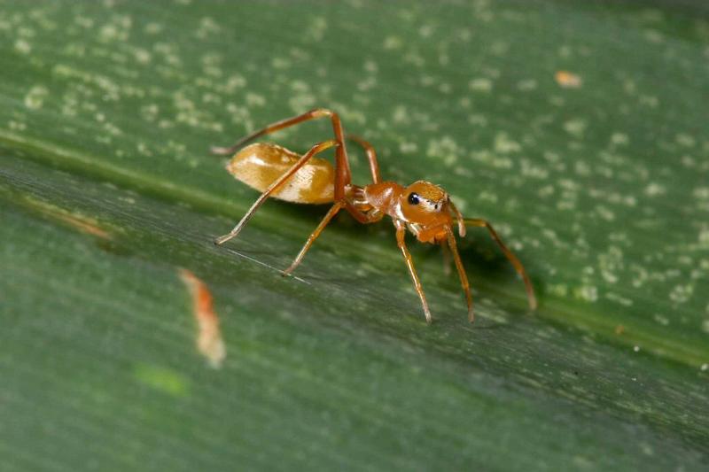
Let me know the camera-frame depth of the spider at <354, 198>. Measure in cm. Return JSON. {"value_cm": 3.8}
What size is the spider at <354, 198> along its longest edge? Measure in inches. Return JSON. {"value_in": 0.4}
